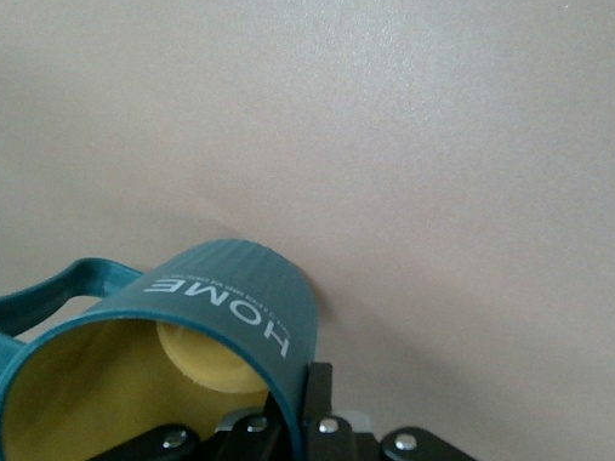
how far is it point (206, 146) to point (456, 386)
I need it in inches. around 6.9 in
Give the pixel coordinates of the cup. (153, 376)
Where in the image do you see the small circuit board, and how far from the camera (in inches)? small circuit board not found
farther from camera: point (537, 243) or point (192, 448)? point (537, 243)
